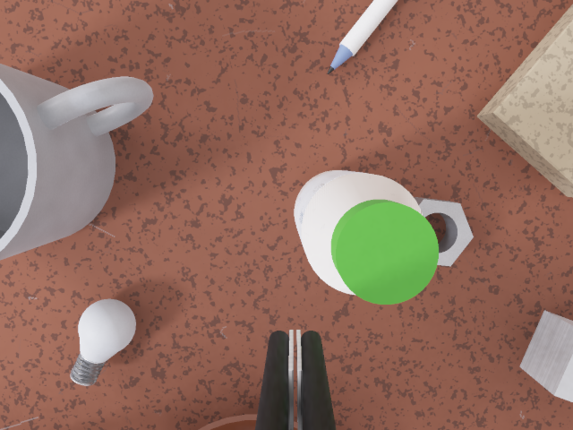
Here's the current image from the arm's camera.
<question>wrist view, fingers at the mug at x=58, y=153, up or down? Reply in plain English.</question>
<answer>In this camera frame, the fingers aim at the mug at x=58, y=153 once they move up.</answer>
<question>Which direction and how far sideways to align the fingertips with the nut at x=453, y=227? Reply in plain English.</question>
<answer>Centering the tool tip on the nut at x=453, y=227 calls for a sideways translation of 3.2 inches to the right.</answer>
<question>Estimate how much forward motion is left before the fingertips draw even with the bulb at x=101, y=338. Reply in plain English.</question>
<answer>The bulb at x=101, y=338 lies ahead of the gripper tips, along the gripper axis, by 4.0 inches.</answer>
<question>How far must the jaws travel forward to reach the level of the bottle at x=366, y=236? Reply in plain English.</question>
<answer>Along where the gripper points, the separation between its tips and the bottle at x=366, y=236 is 0.5 inches.</answer>
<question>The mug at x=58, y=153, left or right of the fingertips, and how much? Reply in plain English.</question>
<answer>The side-to-side move that centers the gripper on the mug at x=58, y=153 is 3.6 inches to the left.</answer>
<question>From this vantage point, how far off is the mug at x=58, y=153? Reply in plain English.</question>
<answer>Relative to the camera, the mug at x=58, y=153 sits at a depth of 7.5 inches.</answer>
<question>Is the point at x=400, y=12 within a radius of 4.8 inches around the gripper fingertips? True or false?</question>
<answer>False.</answer>
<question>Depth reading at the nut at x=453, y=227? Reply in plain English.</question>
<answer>From the lens, the nut at x=453, y=227 is about 10.0 inches away.</answer>
